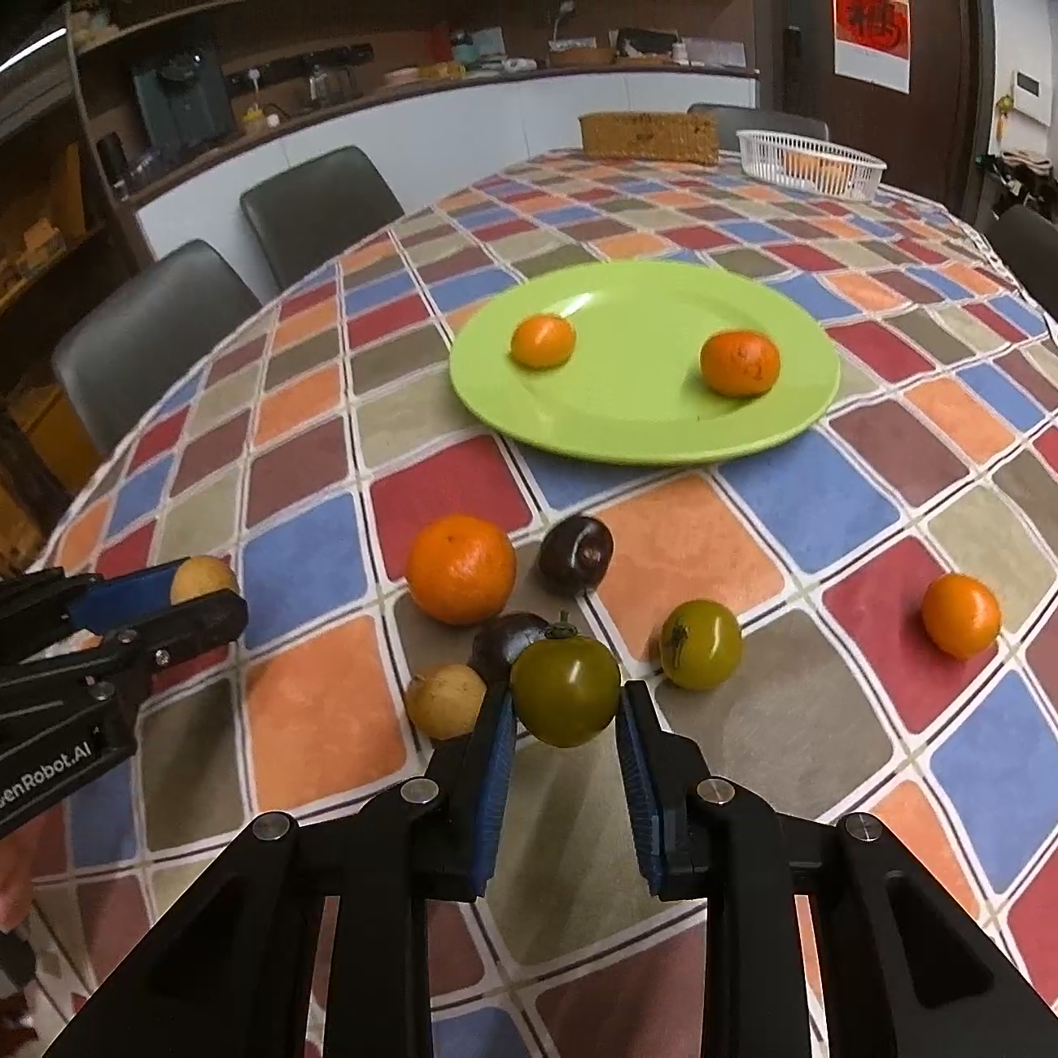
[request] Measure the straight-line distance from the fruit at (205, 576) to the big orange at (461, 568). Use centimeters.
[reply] 9.1 centimeters
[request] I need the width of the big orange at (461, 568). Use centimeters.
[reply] 3.9 centimeters
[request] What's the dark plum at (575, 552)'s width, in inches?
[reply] 1.0 inches
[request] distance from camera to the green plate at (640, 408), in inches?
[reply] 9.5 inches
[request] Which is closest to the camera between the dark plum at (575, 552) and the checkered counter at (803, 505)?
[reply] The dark plum
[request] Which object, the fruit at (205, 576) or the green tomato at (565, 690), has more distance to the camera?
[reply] The fruit
